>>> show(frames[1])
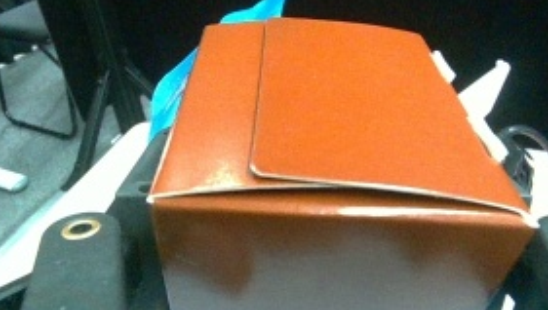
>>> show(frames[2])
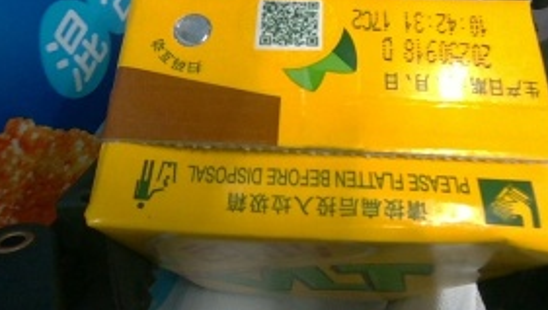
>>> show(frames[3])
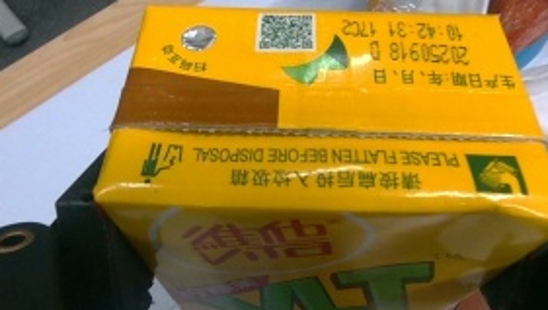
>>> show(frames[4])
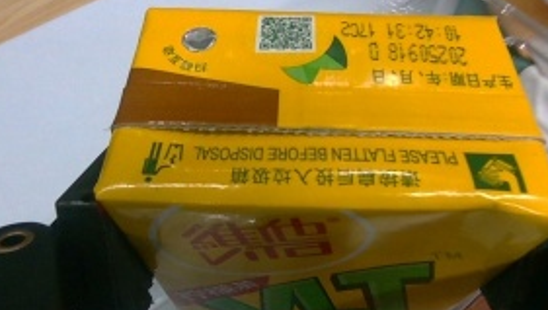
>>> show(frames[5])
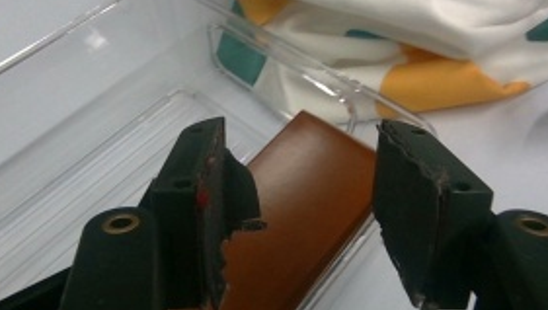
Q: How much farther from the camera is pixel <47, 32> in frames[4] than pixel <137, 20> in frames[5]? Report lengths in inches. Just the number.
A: 2.9
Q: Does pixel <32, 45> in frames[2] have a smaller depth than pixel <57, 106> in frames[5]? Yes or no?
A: Yes
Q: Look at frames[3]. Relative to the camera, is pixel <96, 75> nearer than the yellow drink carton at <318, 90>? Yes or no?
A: No
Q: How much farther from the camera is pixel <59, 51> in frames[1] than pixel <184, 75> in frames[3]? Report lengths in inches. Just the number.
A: 50.6
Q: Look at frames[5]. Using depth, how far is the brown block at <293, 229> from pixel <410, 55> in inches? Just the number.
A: 5.5
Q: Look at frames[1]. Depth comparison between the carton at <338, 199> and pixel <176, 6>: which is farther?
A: pixel <176, 6>
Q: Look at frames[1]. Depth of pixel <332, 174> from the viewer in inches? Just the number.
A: 2.7
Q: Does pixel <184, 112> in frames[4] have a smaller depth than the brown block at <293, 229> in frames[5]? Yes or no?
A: Yes
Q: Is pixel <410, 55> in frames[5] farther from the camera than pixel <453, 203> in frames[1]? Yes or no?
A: Yes
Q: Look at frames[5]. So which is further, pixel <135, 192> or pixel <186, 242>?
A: pixel <135, 192>
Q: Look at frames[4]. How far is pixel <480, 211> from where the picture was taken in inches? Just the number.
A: 2.5
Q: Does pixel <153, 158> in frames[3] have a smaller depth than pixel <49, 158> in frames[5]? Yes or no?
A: Yes
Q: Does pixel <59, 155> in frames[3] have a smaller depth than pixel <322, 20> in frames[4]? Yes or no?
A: No
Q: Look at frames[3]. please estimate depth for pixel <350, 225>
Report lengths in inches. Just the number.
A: 2.6
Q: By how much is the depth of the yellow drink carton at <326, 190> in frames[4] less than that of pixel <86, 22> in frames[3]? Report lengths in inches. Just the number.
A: 12.7
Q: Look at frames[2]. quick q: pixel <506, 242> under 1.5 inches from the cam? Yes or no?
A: No
